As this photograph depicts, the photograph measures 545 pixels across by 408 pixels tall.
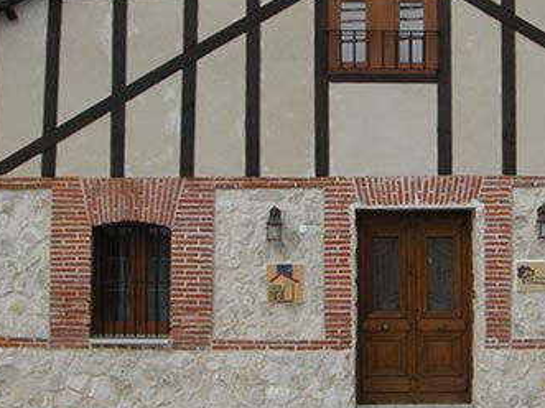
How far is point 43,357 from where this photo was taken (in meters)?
13.8

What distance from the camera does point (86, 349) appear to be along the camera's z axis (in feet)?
45.3

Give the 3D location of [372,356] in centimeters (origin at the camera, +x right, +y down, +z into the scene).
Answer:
(117, 178, 1401)

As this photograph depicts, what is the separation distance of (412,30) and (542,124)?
1.87 m

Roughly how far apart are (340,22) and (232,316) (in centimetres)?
361

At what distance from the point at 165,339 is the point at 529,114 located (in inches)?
192

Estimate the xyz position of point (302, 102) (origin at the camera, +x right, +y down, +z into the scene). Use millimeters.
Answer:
(343, -1165, 13807)

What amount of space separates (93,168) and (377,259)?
342cm

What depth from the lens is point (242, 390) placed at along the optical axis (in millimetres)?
13612

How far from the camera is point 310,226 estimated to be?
13.7m

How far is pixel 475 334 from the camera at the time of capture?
45.1ft

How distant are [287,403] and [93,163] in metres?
3.51

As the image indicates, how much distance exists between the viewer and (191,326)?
13688 millimetres

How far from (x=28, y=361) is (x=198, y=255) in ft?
7.25

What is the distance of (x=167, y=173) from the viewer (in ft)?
45.5

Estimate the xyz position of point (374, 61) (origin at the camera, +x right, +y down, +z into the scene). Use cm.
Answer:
(118, -165, 1380)

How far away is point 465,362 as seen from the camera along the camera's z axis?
1392 cm

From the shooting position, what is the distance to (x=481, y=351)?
533 inches
